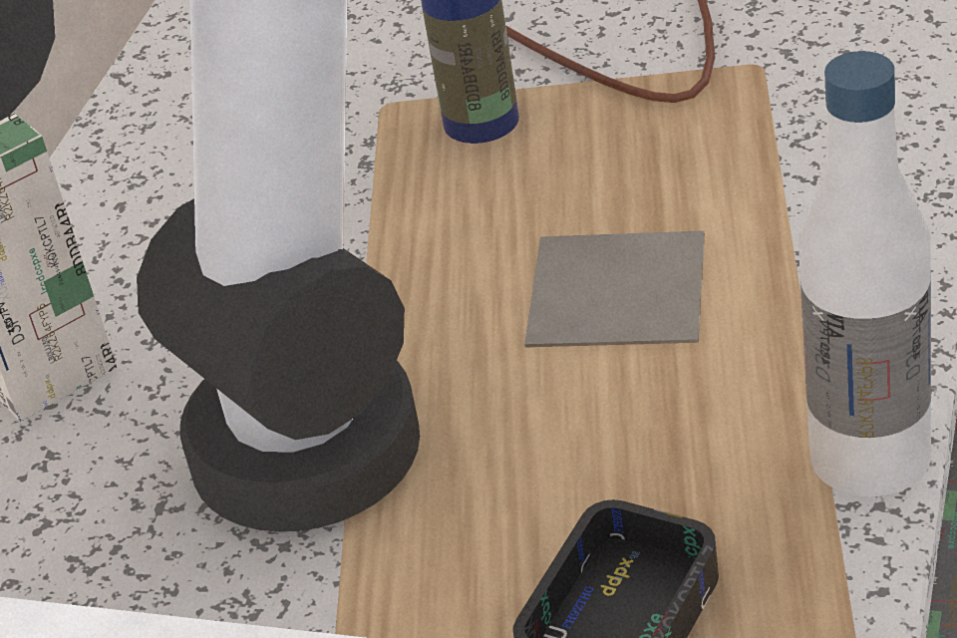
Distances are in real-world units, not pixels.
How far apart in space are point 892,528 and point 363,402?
266 mm

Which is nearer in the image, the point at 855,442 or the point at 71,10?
the point at 855,442

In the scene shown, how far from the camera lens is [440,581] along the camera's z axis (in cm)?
105.6

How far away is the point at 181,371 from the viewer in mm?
1207

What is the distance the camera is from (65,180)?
136.6cm

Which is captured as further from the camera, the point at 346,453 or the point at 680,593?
the point at 346,453

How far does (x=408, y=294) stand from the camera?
123.1 centimetres

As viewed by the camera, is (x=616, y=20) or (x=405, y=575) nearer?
(x=405, y=575)

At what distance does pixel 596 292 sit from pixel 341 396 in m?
0.202

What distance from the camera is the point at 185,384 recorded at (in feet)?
3.929

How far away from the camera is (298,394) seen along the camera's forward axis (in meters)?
1.043

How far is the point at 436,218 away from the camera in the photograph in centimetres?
128.2

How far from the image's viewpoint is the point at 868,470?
1049mm

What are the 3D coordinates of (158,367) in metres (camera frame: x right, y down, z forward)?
(-0.180, 0.027, 1.212)

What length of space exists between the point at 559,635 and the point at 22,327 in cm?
35.1

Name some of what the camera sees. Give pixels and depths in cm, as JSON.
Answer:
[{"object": "bottle", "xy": [865, 294], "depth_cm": 97.8}]

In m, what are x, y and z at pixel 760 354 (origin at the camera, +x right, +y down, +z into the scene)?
(0.150, 0.019, 1.151)

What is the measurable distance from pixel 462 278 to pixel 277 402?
0.744ft
